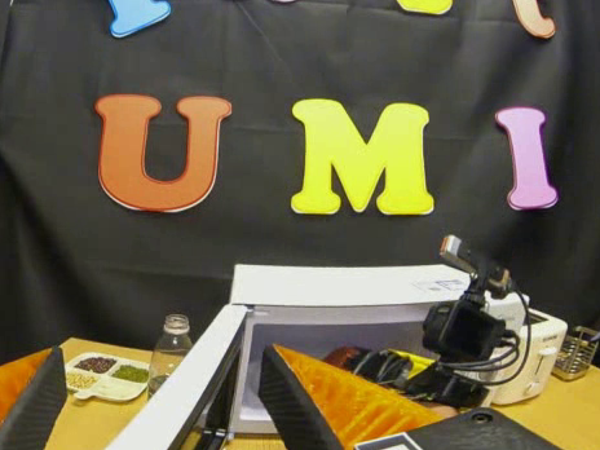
The spot at pixel [149, 54] and the spot at pixel [332, 272]: which is further from the camera?
a) the spot at pixel [332, 272] b) the spot at pixel [149, 54]
Answer: b
Is the camera more than 40cm away from the spot at pixel [354, 265]?
a) Yes b) No
Answer: a
I'm wondering how far the spot at pixel [8, 150] is from the spot at pixel [354, 265].
a) 51.7cm b) 84.6cm
Answer: b
